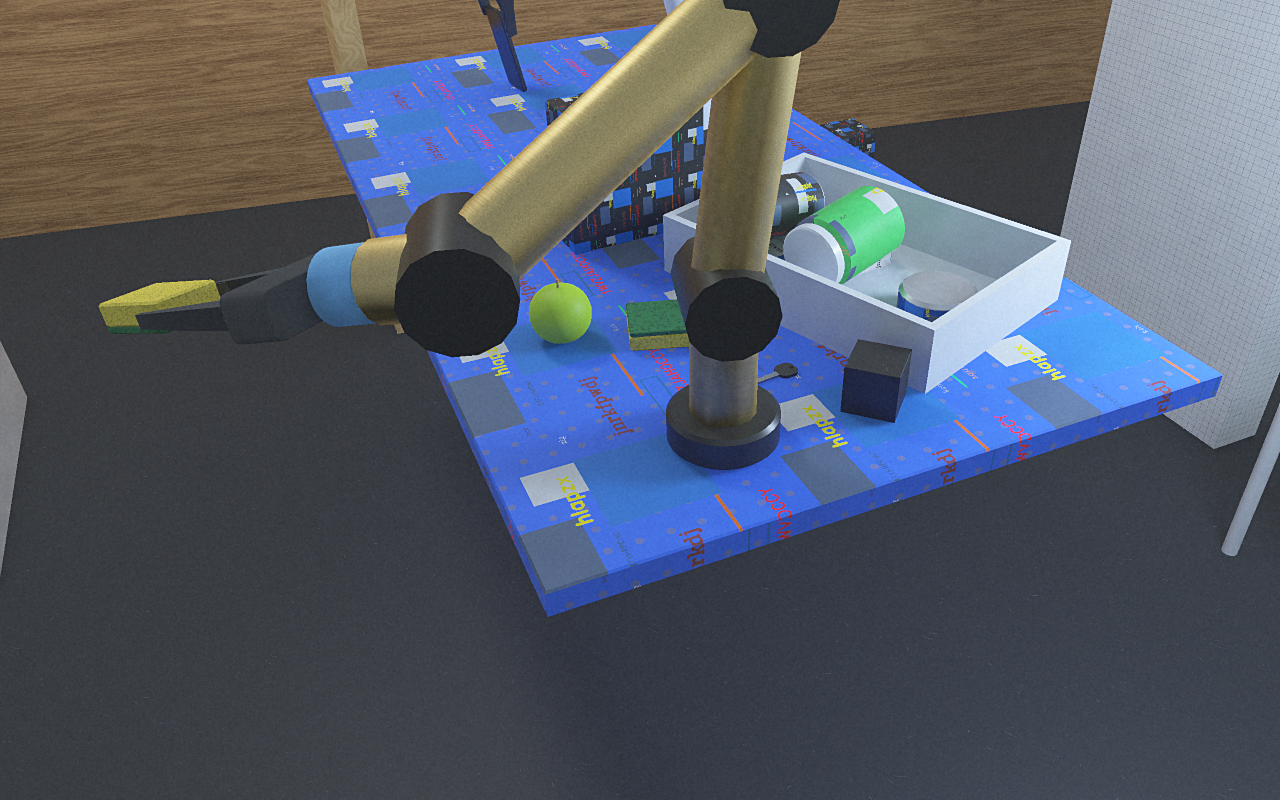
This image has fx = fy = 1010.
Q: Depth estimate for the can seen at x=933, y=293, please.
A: 110.9 cm
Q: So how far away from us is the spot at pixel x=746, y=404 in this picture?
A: 92.6 cm
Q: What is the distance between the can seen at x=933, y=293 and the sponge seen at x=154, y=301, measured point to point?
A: 77.1 cm
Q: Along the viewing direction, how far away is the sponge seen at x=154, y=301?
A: 79.4 cm
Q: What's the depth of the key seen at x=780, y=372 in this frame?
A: 105.8 cm
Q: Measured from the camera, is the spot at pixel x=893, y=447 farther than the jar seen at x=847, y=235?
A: Nope
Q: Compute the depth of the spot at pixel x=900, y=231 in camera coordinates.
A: 116.0 cm
